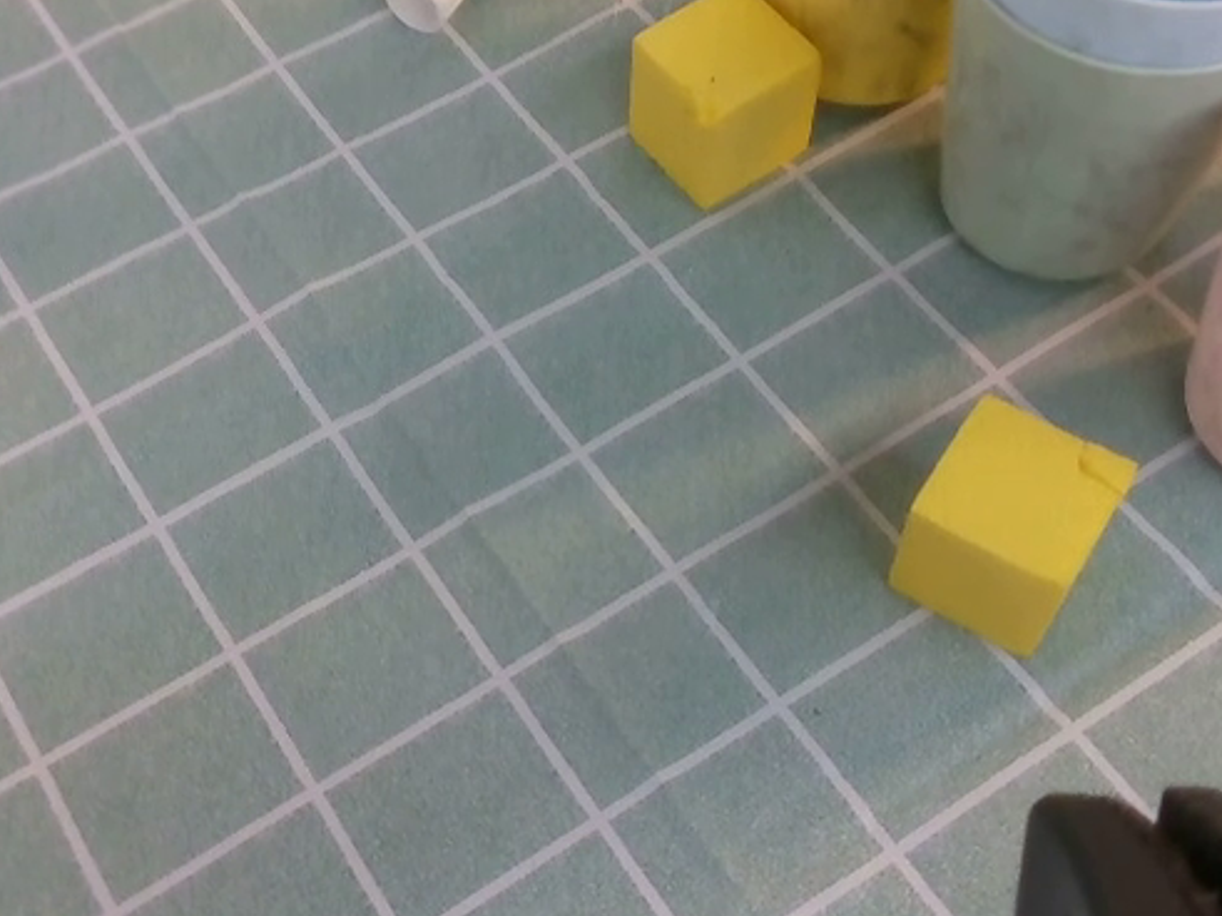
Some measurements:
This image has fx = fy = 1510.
[request] What 3D move in camera directions (left/right, up/down, forward/back) takes the yellow cube near <722, 70> to the position of the green cup near <1078, 155>? Report lengths in cm.
[reply] 7.3 right, 3.2 down, 4.4 back
[request] Is a finger opening of 9.9 centimetres wide enough for the yellow cube near <722, 70>? Reply YES or NO.
[reply] YES
